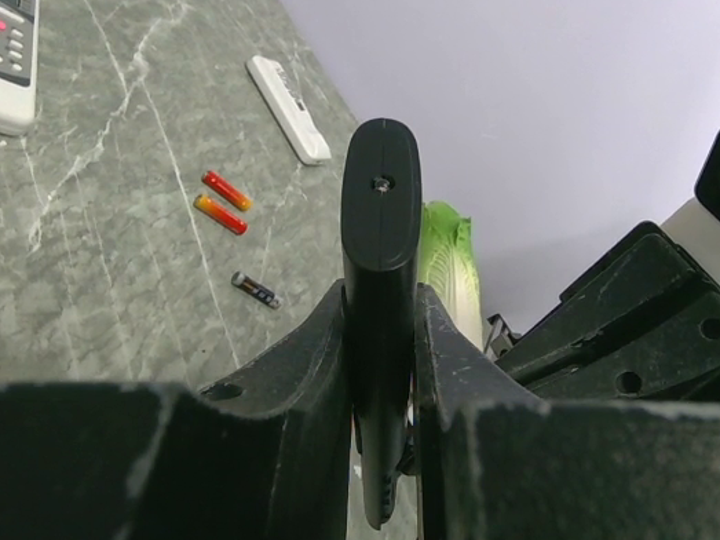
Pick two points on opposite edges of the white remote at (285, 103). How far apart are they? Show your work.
Actual span ~ 13.2 cm
Edges: (258, 57), (320, 163)
Span in the image = sqrt((320 - 258)**2 + (163 - 57)**2) = 123 px
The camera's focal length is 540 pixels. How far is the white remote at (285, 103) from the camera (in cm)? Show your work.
Distance from the camera = focal length * actual span / span in the image = 540 * 13.2 / 123 = 58.0 cm
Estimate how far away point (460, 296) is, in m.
0.55
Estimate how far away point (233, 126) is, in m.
0.50
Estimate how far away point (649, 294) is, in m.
0.19
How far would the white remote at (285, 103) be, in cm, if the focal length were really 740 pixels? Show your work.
Distance from the camera = focal length * actual span / span in the image = 740 * 13.2 / 123 = 79.4 cm
